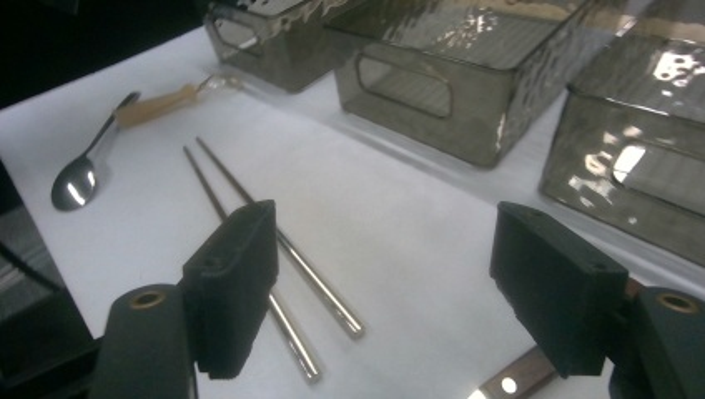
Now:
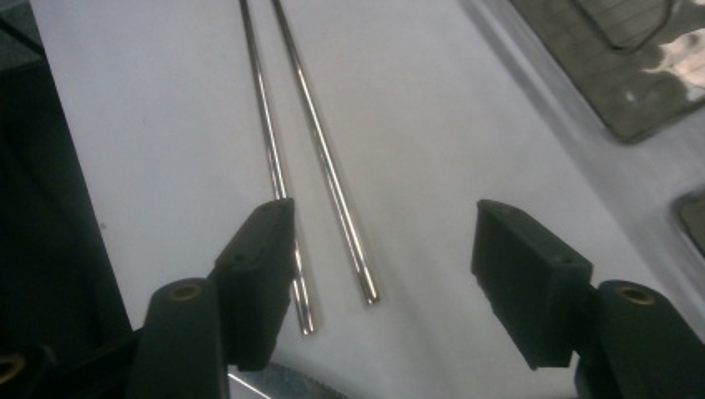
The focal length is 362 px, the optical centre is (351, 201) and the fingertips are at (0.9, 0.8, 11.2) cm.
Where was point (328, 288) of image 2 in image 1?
[320, 339]
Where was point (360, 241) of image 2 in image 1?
[333, 294]
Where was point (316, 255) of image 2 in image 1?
[303, 318]
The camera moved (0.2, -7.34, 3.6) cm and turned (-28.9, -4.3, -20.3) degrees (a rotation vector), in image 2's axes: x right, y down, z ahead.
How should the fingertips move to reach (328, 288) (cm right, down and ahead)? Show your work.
In image 1: (320, 339)
Lens distortion: small
Corrected for the turn = (320, 339) rotated by (28.9, 4.3, 20.3) degrees = (336, 140)
Disparity in y = 140 − 288 = -148 px
Pixels from centre = 140 − 201 = -61 px
Depth = (focal length × move down − pixels from centre × move ahead) ÷ disparity = (362 × (-7.34) − (-61) × 3.6) ÷ (-148) = (-2657.08 − (-219.6)) ÷ (-148) = -2437.48 ÷ (-148) = 16.5 cm
Right of the camera = (x − centre x) × depth ÷ focal length = (328 − 351) × 16.5 ÷ 362 = -1.0 cm
Down from the camera = (y − centre y) × depth ÷ focal length = (288 − 201) × 16.5 ÷ 362 = 4.0 cm
From the fingertips = (right, down, depth) − fingertips = (-1.0, 4.0, 16.5) − (0.9, 0.8, 11.2) = (-1.9, 3.2, 5.3) cm
Between the fingers? no
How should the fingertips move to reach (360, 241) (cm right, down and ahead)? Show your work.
In image 1: (333, 294)
Lens distortion: small
Corrected for the turn = (333, 294) rotated by (28.9, 4.3, 20.3) degrees = (362, 104)
Disparity in y = 104 − 241 = -137 px
Pixels from centre = 104 − 201 = -97 px
Depth = (focal length × move down − pixels from centre × move ahead) ÷ disparity = (362 × (-7.34) − (-97) × 3.6) ÷ (-137) = (-2657.08 − (-349.2)) ÷ (-137) = -2307.88 ÷ (-137) = 16.8 cm
Right of the camera = (x − centre x) × depth ÷ focal length = (360 − 351) × 16.8 ÷ 362 = 0.4 cm
Down from the camera = (y − centre y) × depth ÷ focal length = (241 − 201) × 16.8 ÷ 362 = 1.9 cm
From the fingertips = (right, down, depth) − fingertips = (0.4, 1.9, 16.8) − (0.9, 0.8, 11.2) = (-0.5, 1.1, 5.6) cm
Between the fingers? no
